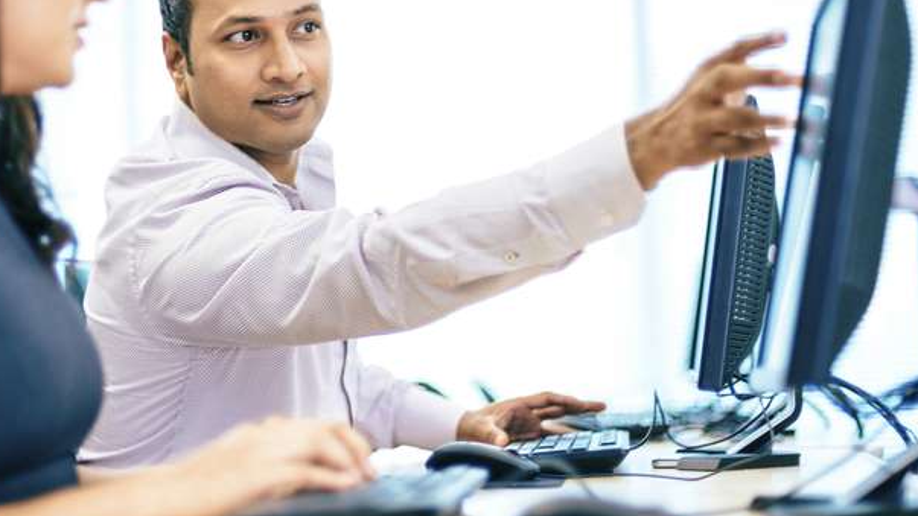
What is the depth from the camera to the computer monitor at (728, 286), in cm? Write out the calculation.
Opposite edges: (753, 157), (721, 390)
Physical span across the view: about 31.2 cm
Span in the image = sqrt((753 - 721)^2 + (390 - 157)^2) = 235 px
Focal length: about 1420 px
Depth = focal length * physical span / span in the image = 1420 * 31.2 / 235 = 188.5 cm
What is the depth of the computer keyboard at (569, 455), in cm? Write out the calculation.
Opposite edges: (508, 451), (631, 446)
Physical span across the view: about 14.1 cm
Span in the image = sqrt((631 - 508)^2 + (451 - 446)^2) = 123 px
Depth = focal length * physical span / span in the image = 1420 * 14.1 / 123 = 162.8 cm
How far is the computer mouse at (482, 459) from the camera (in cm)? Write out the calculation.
Opposite edges: (431, 452), (539, 473)
Physical span across the view: about 11.4 cm
Span in the image = sqrt((539 - 431)^2 + (473 - 452)^2) = 110 px
Depth = focal length * physical span / span in the image = 1420 * 11.4 / 110 = 147.2 cm
